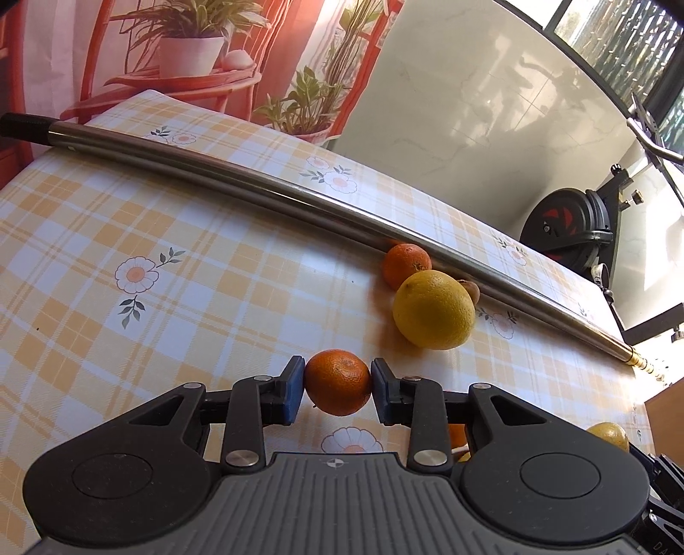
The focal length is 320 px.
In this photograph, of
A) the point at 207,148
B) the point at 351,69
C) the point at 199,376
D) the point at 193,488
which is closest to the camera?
the point at 193,488

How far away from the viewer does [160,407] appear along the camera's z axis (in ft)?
0.25

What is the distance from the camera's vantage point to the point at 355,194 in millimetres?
331

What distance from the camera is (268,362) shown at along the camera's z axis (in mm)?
184

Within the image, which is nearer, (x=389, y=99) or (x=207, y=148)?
(x=207, y=148)

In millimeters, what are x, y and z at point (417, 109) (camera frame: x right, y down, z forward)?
(327, -720, 1108)

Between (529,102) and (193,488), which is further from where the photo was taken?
(529,102)

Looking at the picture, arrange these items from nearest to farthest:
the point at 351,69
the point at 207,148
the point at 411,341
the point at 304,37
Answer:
the point at 411,341 < the point at 207,148 < the point at 304,37 < the point at 351,69

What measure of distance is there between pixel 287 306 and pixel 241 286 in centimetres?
3.4

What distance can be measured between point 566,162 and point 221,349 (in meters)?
1.63

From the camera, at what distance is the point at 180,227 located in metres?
0.22

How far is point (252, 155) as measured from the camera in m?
0.31

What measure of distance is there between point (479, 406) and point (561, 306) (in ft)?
1.06

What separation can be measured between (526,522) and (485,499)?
0.033 ft

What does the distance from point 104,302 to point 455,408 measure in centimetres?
19.7

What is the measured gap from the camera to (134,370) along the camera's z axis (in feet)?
0.48

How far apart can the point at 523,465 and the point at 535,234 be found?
1430mm

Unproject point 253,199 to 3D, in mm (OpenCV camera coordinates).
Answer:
(-68, -74, 250)

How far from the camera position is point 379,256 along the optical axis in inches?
10.96

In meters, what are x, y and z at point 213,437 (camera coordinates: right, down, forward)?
(-0.061, 0.073, 0.138)

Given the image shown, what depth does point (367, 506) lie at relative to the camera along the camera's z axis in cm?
4.7

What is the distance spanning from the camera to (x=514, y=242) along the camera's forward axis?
43.5cm

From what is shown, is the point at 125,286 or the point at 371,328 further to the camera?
the point at 371,328
